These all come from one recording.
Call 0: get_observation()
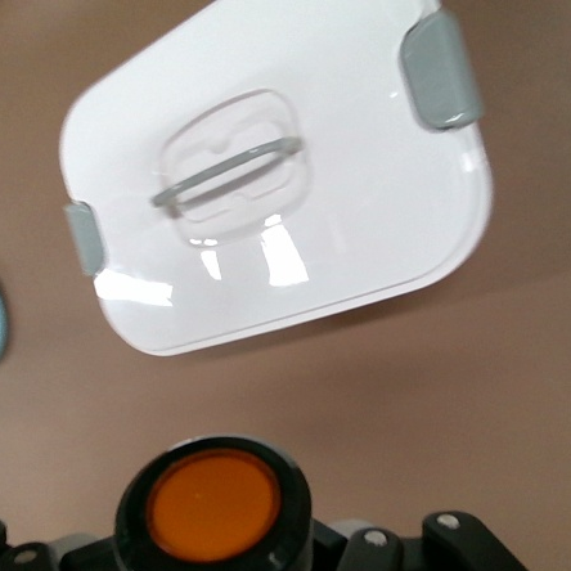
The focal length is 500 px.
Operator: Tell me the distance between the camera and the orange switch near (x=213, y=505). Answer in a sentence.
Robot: From the look of it, the orange switch near (x=213, y=505) is 9.8 cm from the camera.
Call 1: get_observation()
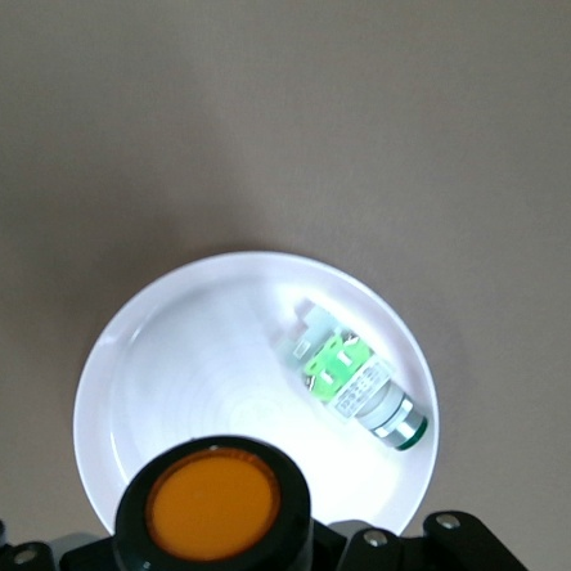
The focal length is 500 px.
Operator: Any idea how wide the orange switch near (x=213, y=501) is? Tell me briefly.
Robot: Measured across, the orange switch near (x=213, y=501) comes to 2.7 cm.
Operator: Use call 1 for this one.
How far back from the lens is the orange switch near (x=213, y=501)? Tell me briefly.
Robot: The depth at the orange switch near (x=213, y=501) is 10.1 cm.
